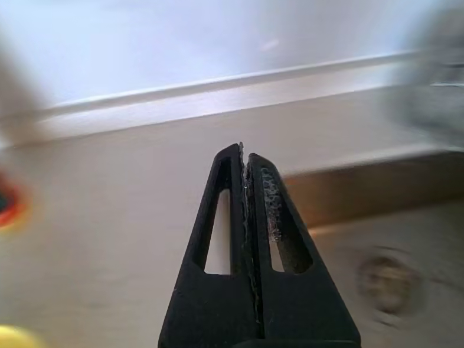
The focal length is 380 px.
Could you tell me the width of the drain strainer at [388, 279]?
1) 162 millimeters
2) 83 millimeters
2) 83 millimeters
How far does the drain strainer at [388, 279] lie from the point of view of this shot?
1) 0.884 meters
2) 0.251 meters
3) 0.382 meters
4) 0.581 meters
4) 0.581 meters
